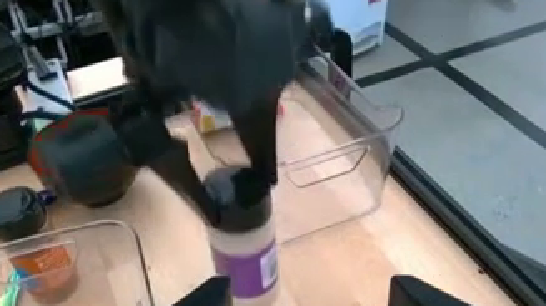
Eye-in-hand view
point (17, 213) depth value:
16.1 in
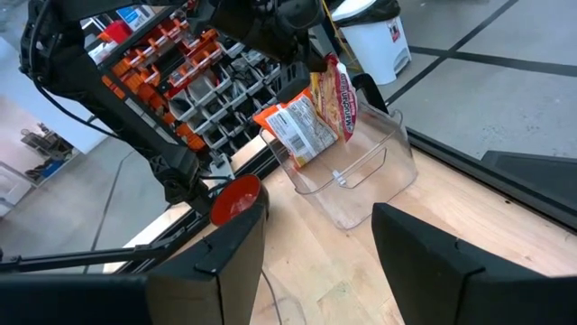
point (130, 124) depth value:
19.8 in
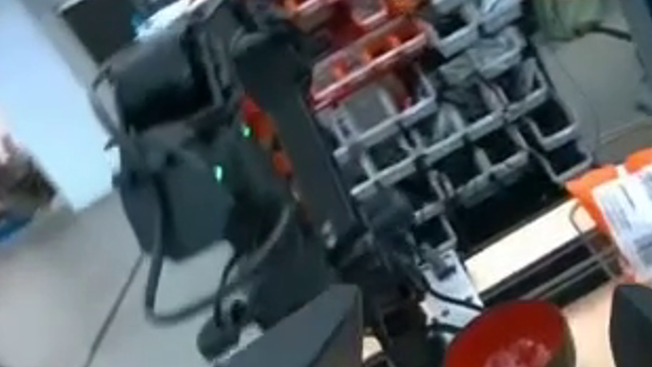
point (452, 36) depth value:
84.1 in
